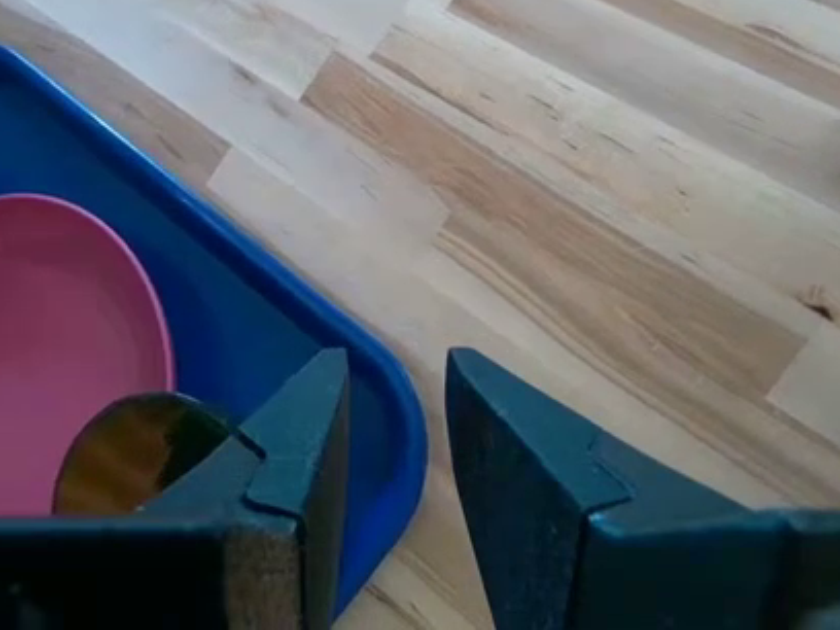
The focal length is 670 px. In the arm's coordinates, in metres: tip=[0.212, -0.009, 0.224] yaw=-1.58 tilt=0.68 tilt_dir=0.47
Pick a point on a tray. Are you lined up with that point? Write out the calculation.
Tray: at (252, 322)
Going straight down, the gripper lands at: (529, 404)
Offset right in the image ≈ -0.150 m
Offset up in the image ≈ 0.047 m
Image right, in the arm's axes = (cos(yaw), sin(yaw)) = (cos(-1.58), sin(-1.58)) = (-0.009, -1.000)
Image up, in the arm's axes = (-sin(yaw), cos(yaw)) = (1.000, -0.009)
Move = offset right × image right + offset up × image up = -0.150 × (-0.009, -1.000) + 0.047 × (1.000, -0.009) = (0.048, 0.150) m
New position = tip + move = (0.212, -0.009) + (0.048, 0.150) = (0.260, 0.141) m
Distance to move = √(0.048² + 0.150²) = 0.157 m
Lined up (within 0.02 m)? 0.157 ≥ 0.02, so no
